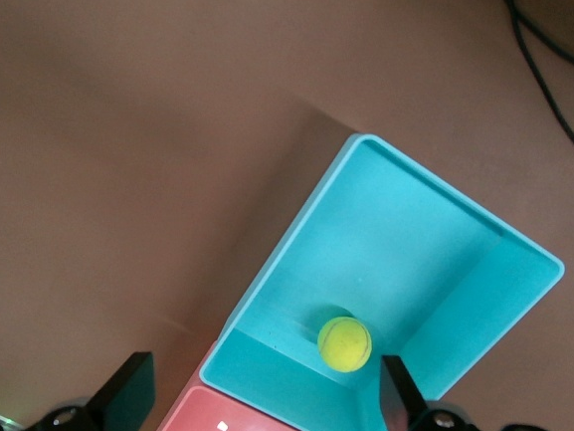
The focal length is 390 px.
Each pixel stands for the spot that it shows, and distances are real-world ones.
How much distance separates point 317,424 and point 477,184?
33.7 centimetres

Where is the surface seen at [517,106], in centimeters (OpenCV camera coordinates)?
(24.0, -11.4, 39.4)

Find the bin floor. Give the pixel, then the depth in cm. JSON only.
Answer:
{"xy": [424, 253], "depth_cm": 46.1}

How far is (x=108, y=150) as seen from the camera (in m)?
0.435

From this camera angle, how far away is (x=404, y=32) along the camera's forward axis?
0.377 m

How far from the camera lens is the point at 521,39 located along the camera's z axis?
1.216ft

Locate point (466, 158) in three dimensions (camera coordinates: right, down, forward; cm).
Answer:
(19.6, -6.2, 41.6)

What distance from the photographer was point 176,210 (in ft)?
1.496

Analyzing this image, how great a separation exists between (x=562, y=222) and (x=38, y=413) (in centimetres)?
77.3

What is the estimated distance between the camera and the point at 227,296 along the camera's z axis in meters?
0.493

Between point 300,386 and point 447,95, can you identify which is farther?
point 300,386

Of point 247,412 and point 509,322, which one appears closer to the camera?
point 509,322

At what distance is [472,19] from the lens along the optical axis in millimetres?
370

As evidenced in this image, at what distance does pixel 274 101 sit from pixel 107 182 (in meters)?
0.214

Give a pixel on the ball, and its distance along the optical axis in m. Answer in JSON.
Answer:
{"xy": [345, 342], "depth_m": 0.446}

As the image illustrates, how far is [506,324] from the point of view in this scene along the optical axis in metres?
0.373

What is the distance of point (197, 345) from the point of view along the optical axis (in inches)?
20.63

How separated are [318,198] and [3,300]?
45.9cm

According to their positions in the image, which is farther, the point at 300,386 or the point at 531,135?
the point at 300,386
